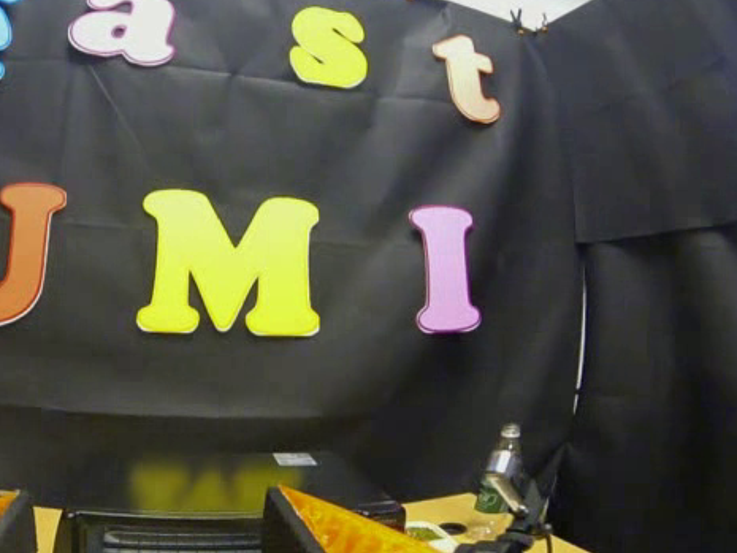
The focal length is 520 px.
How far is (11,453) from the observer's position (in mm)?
612

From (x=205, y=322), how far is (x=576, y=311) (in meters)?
0.83

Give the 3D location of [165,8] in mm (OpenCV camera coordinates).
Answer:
(-358, -636, 851)

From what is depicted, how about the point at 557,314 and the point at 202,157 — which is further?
the point at 557,314

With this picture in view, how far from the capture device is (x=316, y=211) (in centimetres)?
91.9

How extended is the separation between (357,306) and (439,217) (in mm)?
273

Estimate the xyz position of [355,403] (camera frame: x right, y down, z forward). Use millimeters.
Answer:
(-12, 252, 884)

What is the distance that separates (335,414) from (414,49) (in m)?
0.93

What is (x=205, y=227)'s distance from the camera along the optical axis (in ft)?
2.68

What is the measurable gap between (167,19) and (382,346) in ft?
2.75

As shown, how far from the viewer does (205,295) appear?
79.9 centimetres

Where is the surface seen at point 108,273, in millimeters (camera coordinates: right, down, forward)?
(-413, -6, 732)

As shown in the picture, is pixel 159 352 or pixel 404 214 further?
pixel 404 214

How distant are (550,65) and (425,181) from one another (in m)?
0.64

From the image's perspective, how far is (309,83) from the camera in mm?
968

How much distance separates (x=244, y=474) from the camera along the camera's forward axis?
482 millimetres

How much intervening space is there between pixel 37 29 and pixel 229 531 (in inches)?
39.86

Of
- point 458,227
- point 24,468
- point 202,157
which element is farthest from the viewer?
point 458,227

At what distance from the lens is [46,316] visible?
0.67m

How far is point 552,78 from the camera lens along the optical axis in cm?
123.5

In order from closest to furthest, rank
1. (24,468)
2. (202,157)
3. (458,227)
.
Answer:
(24,468), (202,157), (458,227)

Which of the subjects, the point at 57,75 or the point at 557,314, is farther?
the point at 557,314

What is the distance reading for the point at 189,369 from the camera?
0.77m
